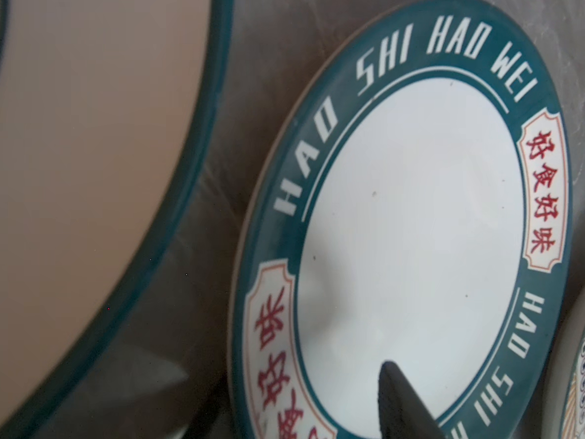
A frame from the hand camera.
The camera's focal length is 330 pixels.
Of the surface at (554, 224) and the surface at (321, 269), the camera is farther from the surface at (554, 224).
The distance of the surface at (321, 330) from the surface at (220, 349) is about 3.2 cm.
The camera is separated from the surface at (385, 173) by 11.3 cm.
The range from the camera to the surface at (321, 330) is 11.0 cm.
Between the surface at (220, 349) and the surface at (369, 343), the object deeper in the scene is the surface at (369, 343).
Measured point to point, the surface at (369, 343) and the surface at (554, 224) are 12.0 cm apart.
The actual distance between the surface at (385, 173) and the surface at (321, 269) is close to 3.8 cm.
